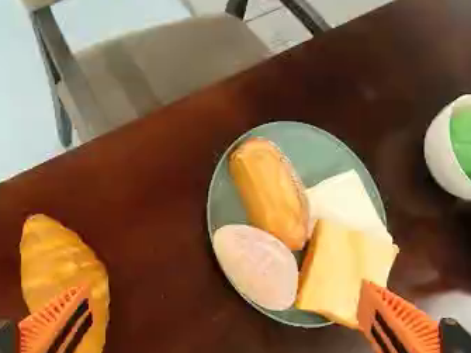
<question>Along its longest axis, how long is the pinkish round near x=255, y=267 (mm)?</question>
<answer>110 mm</answer>
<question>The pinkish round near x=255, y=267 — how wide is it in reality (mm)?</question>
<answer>68 mm</answer>
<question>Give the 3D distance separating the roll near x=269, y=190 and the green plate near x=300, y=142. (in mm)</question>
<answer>122 mm</answer>
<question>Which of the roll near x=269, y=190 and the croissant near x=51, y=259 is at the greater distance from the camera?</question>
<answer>The roll</answer>
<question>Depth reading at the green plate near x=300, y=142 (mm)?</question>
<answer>449 mm</answer>
